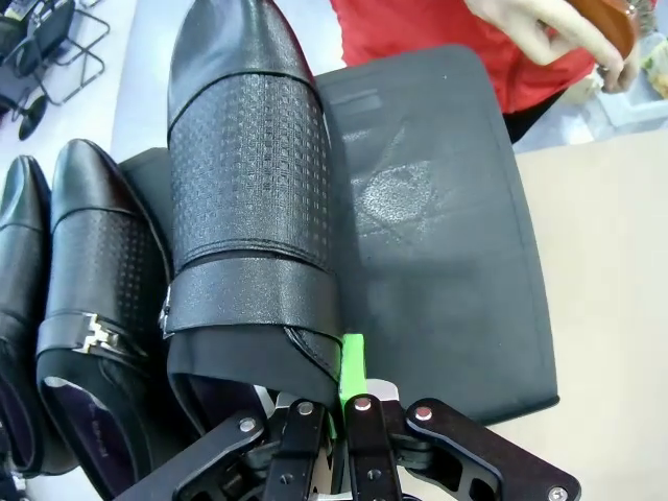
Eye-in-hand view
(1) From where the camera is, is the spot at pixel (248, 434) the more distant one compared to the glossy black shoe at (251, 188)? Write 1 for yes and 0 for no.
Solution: 0
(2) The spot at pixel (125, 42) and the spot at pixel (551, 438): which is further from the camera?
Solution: Looks like the spot at pixel (125, 42).
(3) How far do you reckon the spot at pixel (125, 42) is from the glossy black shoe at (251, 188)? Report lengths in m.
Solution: About 2.581 m, straight-line.
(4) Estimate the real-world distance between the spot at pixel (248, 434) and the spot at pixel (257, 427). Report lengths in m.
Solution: I'd say 0.003 m.
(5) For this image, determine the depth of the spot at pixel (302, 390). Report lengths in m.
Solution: Approximately 0.110 m.
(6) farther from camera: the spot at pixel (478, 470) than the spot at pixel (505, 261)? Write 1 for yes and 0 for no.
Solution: 0
